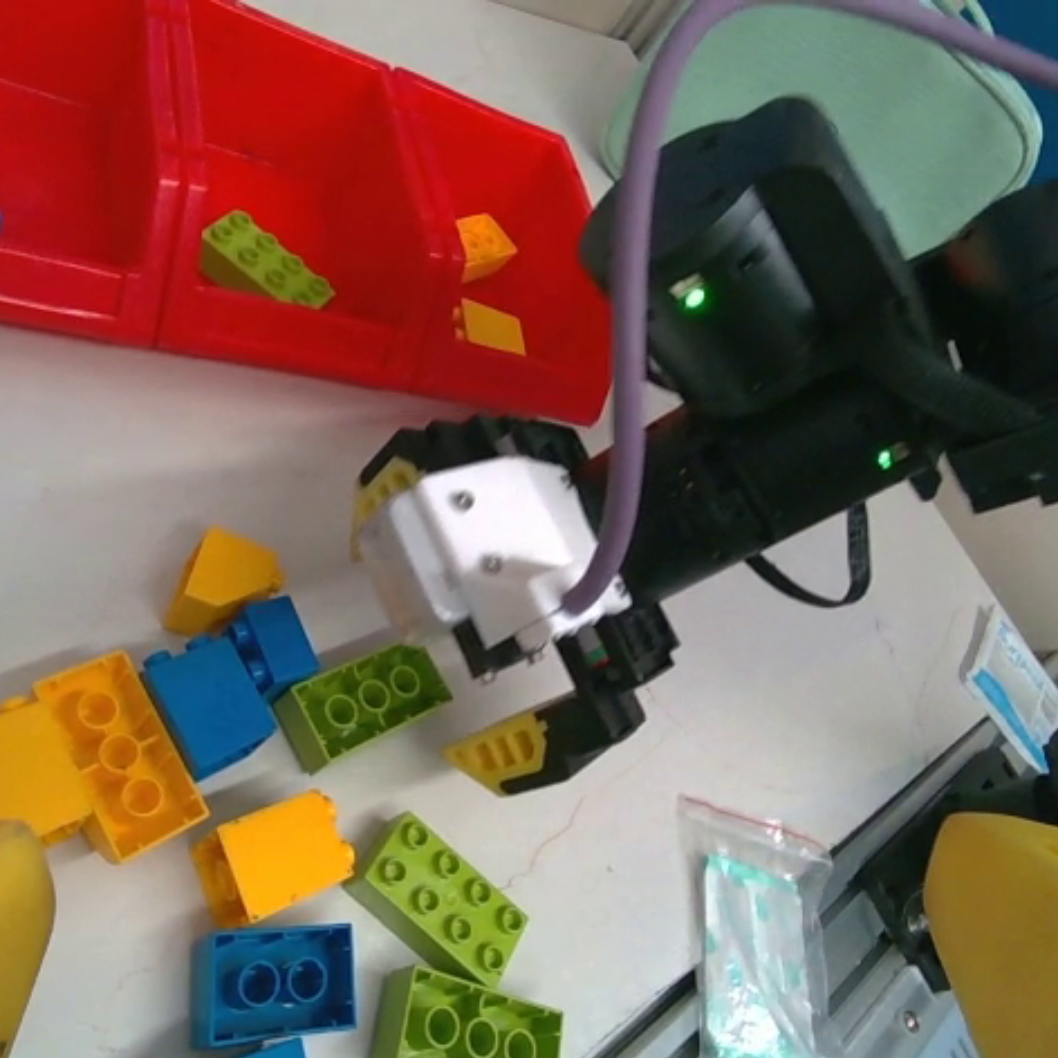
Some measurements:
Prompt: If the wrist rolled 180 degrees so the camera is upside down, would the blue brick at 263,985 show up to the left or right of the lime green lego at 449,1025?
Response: right

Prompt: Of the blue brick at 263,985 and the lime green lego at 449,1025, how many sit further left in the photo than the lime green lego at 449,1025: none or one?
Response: one

